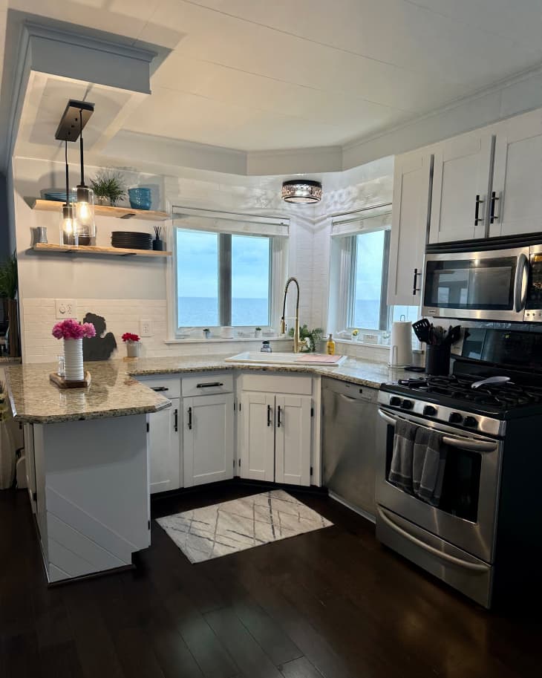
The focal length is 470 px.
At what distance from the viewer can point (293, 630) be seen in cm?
201

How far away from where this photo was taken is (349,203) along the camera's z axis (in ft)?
13.1

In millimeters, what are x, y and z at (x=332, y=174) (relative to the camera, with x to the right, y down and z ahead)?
(484, -1286, 3654)

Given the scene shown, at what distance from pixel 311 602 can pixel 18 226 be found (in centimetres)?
297

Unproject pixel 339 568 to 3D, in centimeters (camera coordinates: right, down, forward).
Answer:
(37, 123, 251)

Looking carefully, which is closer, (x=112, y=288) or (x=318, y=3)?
(x=318, y=3)

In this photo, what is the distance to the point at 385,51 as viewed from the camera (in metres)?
2.19

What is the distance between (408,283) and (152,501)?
230 centimetres

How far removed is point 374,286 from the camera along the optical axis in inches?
156

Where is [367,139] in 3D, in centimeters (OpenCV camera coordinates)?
(69, -144, 338)

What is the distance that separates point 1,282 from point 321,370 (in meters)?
2.47

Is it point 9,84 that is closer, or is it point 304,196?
point 9,84

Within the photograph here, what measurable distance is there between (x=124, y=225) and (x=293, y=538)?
2.53m

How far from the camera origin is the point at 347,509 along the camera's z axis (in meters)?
3.19

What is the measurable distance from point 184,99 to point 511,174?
6.14ft

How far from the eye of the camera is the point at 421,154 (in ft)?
9.56

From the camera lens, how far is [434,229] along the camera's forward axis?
2850 millimetres

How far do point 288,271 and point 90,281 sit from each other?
1736 mm

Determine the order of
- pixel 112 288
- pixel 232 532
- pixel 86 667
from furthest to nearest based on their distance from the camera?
pixel 112 288
pixel 232 532
pixel 86 667

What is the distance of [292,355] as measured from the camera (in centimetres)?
404

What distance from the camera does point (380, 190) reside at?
3662 mm

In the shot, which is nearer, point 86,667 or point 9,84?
point 86,667

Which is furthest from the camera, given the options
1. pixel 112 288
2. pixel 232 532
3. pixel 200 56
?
pixel 112 288
